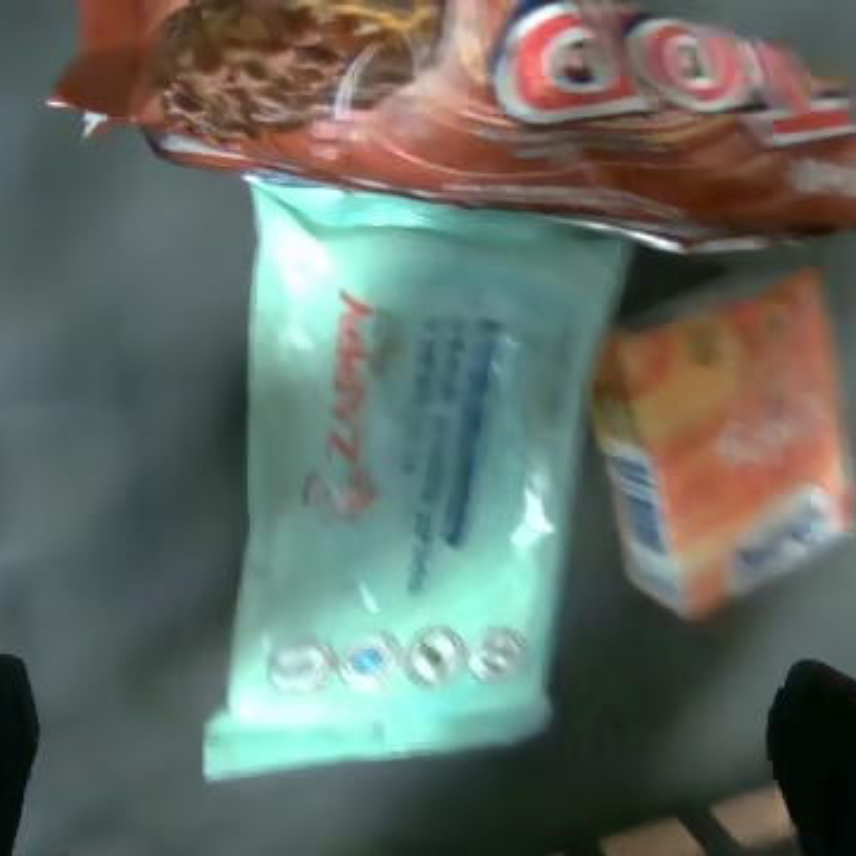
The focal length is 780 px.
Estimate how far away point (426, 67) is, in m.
0.135
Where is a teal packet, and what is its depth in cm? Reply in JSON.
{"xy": [431, 307], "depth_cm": 15.7}
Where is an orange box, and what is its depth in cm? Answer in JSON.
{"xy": [716, 388], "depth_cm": 17.1}
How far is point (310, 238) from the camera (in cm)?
14.8
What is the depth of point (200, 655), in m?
0.179
